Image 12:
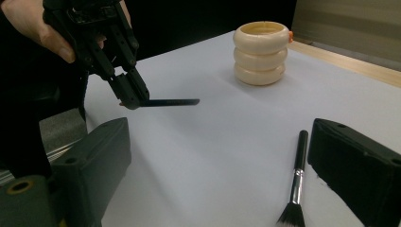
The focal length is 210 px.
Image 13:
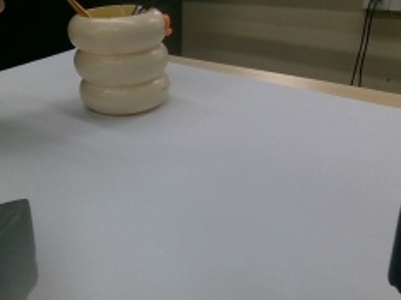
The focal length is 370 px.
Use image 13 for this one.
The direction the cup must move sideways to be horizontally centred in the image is right.
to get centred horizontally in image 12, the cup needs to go left.
